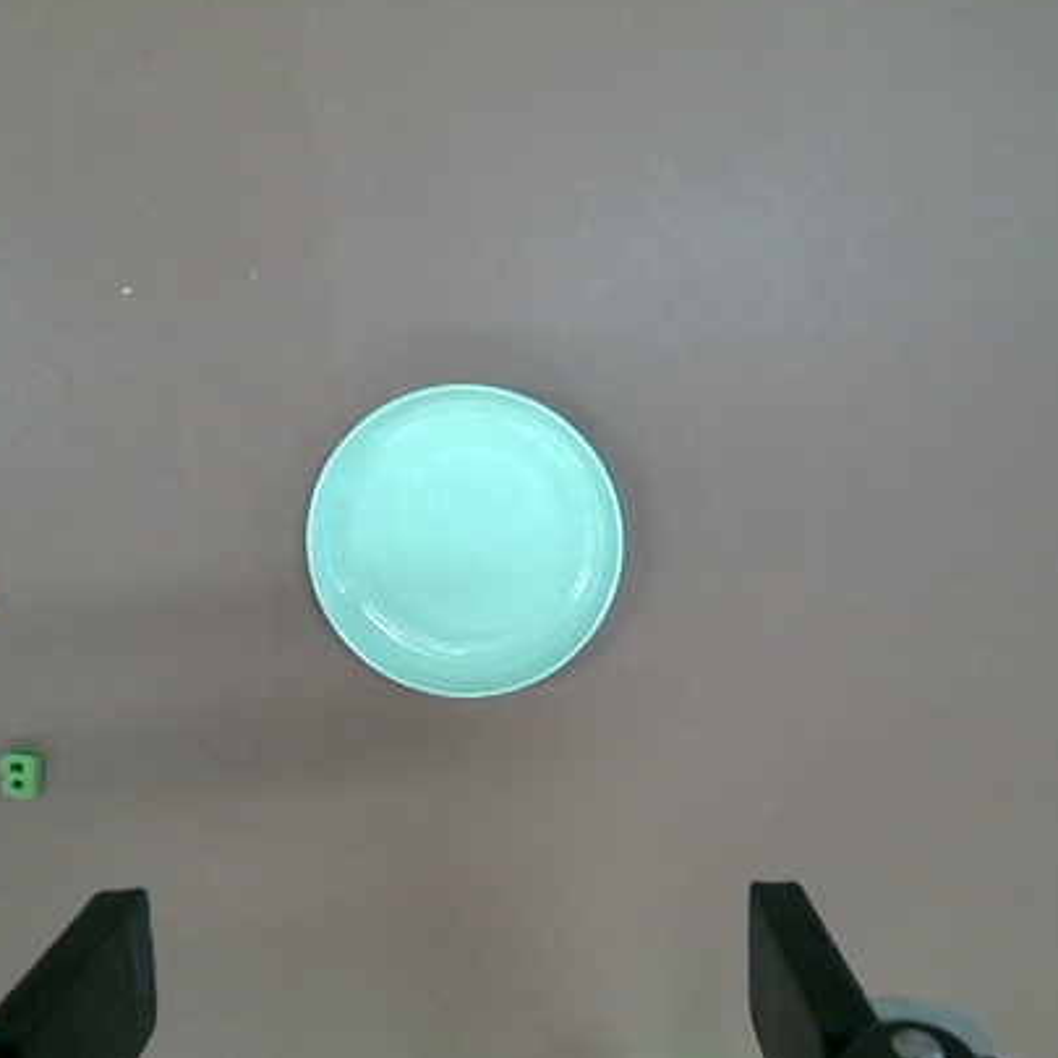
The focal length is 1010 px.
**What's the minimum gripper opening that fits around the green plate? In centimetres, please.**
~20 centimetres.

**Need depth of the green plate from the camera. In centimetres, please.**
~65 centimetres.

